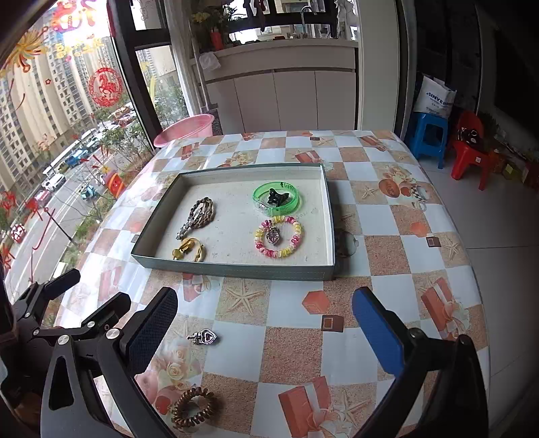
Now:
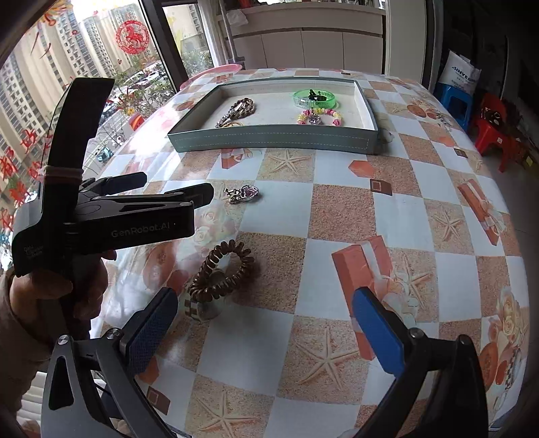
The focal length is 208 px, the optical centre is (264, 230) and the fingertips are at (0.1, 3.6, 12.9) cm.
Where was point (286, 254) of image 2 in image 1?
[242, 394]
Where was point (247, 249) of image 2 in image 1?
[210, 392]
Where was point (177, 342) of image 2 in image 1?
out of view
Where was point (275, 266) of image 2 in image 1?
[234, 403]
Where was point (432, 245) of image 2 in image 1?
[375, 376]
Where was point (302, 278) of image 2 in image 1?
[254, 412]
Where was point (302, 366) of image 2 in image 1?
out of view
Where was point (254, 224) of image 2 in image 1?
[215, 367]
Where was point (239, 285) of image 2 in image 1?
[208, 416]
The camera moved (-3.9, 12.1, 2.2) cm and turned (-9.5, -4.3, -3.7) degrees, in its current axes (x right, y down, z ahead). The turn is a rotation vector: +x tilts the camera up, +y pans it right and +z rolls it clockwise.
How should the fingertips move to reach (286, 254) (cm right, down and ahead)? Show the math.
Same point in image 1: (242, 394)
Lens distortion: too large to triangulate
Depth by eye: about 17.3 cm
Right of the camera = (x - centre x) * depth / focal length = (286 - 264) * 17.3 / 208 = 1.8 cm
Down from the camera = (y - centre y) * depth / focal length = (254 - 230) * 17.3 / 208 = 2.0 cm
Offset = (right, down, depth) - fingertips = (1.8, 2.0, 17.3) - (0.1, 3.6, 12.9) = (1.7, -1.6, 4.4) cm
Would closing now pinch that exact spot? no
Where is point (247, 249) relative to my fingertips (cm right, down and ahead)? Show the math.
Same point in image 1: (210, 392)
Lens distortion: too large to triangulate
Depth by eye: about 16.9 cm
Right of the camera = (x - centre x) * depth / focal length = (247 - 264) * 16.9 / 208 = -1.4 cm
Down from the camera = (y - centre y) * depth / focal length = (249 - 230) * 16.9 / 208 = 1.5 cm
Offset = (right, down, depth) - fingertips = (-1.4, 1.5, 16.9) - (0.1, 3.6, 12.9) = (-1.5, -2.1, 4.0) cm
Would closing now pinch that exact spot? no
